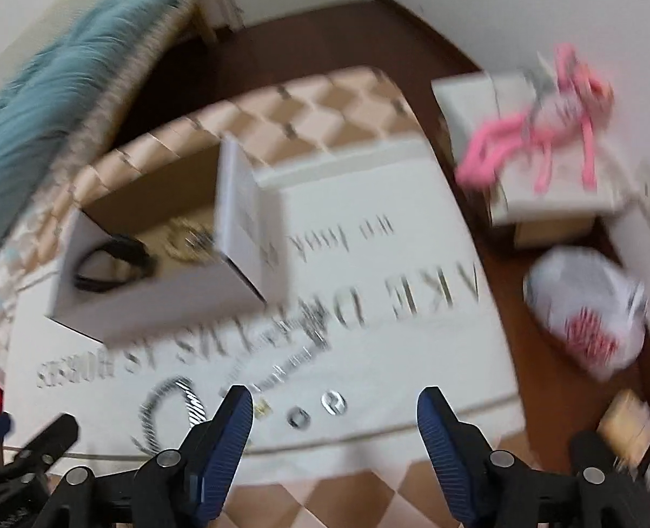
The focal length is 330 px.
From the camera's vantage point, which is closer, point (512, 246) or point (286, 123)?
point (286, 123)

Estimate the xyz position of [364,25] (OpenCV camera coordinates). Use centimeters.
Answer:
(19.4, -127.9, 142.7)

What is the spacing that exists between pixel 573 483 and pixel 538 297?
610mm

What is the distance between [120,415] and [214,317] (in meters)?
0.12

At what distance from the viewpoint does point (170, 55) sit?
1.74 m

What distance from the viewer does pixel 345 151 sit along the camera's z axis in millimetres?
305

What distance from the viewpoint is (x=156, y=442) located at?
0.20m

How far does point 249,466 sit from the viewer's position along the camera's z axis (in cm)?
18.7

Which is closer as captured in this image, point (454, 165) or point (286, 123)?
point (286, 123)

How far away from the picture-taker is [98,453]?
0.677 ft

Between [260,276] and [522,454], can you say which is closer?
[522,454]

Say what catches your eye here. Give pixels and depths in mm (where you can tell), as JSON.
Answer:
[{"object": "teal blanket", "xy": [13, 156]}, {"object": "box", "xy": [159, 291], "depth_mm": 203}, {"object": "white plastic bag", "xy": [586, 313], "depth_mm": 440}, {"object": "rings", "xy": [335, 403]}, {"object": "pink plush toy", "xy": [537, 124], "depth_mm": 553}]

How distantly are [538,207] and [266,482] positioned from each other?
59.7 cm

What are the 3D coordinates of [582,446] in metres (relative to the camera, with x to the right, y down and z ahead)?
(0.505, 0.335, 0.429)

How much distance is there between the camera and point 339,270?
0.24 meters

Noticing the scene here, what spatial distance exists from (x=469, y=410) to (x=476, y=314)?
0.217ft

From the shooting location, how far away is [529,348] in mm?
569

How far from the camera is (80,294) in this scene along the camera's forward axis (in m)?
0.24
